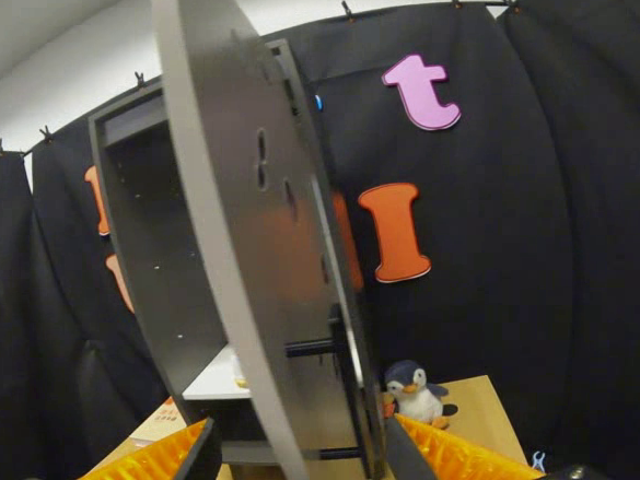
Depth comparison between the small plush penguin at (415, 393) and point (53, 212): which is farther?
Answer: Point (53, 212).
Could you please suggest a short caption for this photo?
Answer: Open cabinet before a black curtain
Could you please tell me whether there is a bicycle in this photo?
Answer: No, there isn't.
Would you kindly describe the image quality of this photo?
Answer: The scene is lit well enough to make out, but the picture looks somewhat soft and lacks fine detail.
